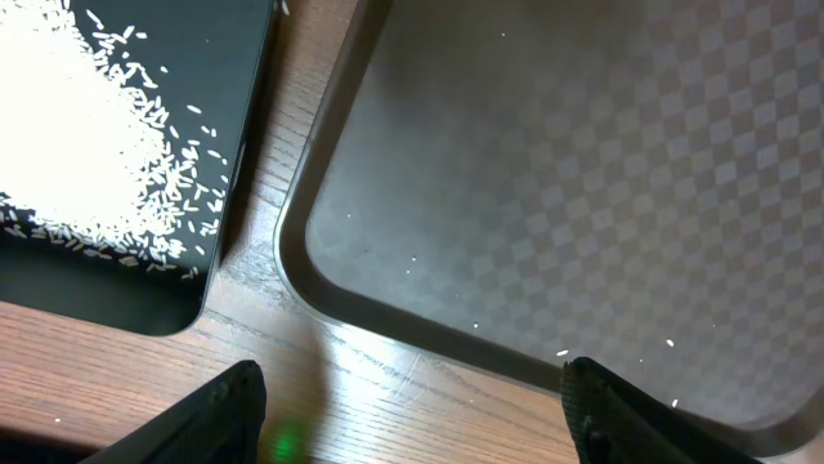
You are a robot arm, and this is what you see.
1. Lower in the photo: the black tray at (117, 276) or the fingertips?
The fingertips.
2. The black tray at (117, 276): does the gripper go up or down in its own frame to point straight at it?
Down.
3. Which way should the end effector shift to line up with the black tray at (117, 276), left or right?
Left.
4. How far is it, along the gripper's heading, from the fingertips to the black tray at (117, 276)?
~0.125 m.
